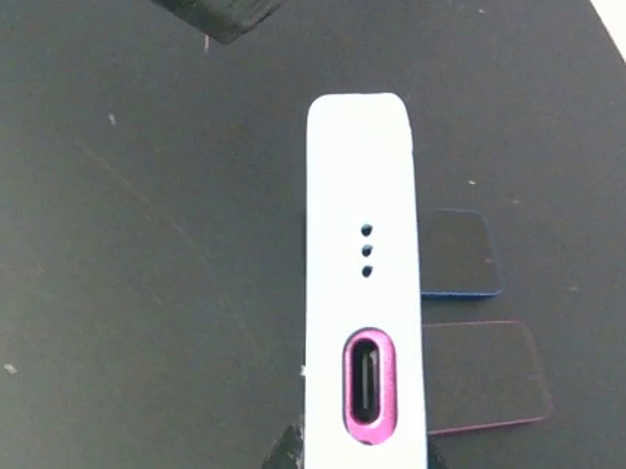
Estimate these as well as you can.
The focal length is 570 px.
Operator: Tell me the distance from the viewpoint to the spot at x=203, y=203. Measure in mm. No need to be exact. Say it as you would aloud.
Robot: three hundred seventy-eight millimetres
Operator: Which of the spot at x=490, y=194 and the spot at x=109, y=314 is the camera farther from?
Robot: the spot at x=490, y=194
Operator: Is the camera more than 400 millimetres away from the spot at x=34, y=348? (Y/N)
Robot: N
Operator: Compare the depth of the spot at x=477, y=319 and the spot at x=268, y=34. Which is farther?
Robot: the spot at x=268, y=34
